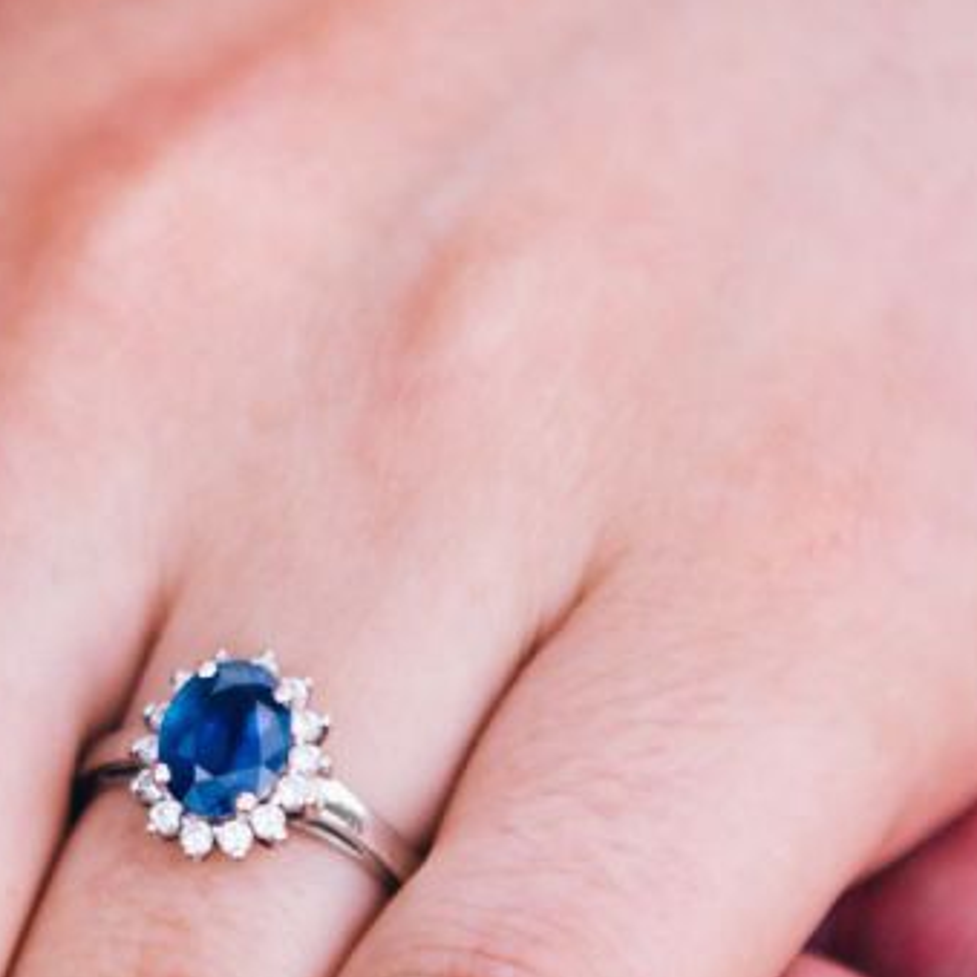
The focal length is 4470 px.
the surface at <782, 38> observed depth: 278 mm
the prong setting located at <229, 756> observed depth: 255 mm
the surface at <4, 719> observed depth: 261 mm
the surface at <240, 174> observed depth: 277 mm
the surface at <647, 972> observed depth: 249 mm
